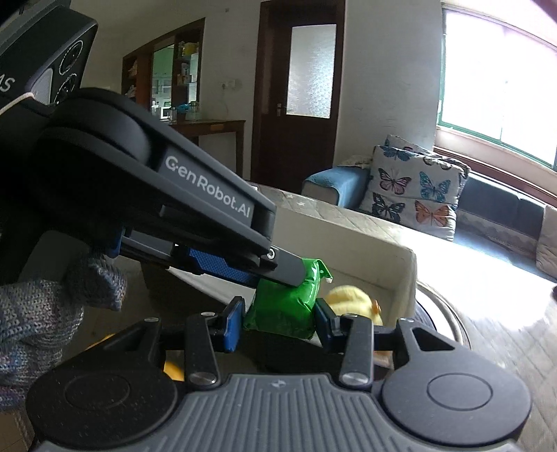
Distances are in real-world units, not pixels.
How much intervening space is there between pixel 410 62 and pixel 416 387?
2.12 metres

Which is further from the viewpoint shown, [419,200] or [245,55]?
[245,55]

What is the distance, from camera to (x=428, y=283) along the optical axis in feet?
1.16

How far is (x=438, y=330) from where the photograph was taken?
268mm

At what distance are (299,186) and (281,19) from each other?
178.5cm

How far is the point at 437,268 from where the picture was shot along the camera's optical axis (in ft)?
1.28

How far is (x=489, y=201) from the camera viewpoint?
128.6 centimetres

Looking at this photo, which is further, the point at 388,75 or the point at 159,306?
the point at 388,75

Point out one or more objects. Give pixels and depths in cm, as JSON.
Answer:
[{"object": "duck", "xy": [352, 299], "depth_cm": 24.2}]

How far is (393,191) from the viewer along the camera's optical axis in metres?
1.46

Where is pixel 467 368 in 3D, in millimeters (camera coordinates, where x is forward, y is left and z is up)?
(50, -51, -35)

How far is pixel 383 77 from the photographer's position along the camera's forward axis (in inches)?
60.49

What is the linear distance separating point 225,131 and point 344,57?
1.29 m

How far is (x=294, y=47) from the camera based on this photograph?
6.711 feet

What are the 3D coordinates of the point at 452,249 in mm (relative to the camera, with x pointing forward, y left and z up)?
(458, -368, -17)

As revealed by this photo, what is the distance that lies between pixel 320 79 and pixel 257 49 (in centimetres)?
68.8

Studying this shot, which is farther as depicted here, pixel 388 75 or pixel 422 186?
pixel 388 75

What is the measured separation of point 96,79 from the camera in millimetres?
2903
